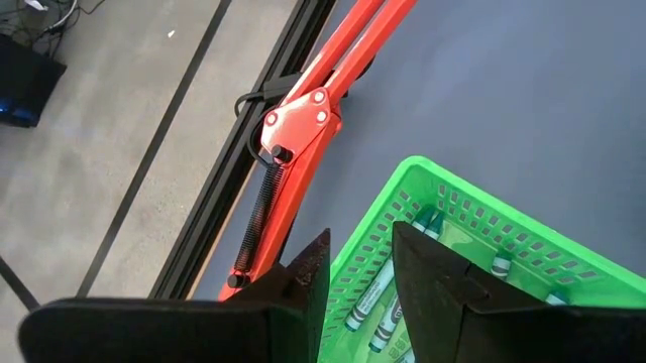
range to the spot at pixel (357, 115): 0.24 metres.
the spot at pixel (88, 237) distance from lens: 1.47 metres.
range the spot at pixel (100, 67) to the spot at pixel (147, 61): 0.35 metres.
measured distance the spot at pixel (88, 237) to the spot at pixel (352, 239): 1.71 metres.
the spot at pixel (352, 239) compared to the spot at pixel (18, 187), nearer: The spot at pixel (352, 239).
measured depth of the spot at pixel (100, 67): 1.68 metres.
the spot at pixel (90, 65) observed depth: 1.72 metres.
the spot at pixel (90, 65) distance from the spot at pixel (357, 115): 2.05 metres.
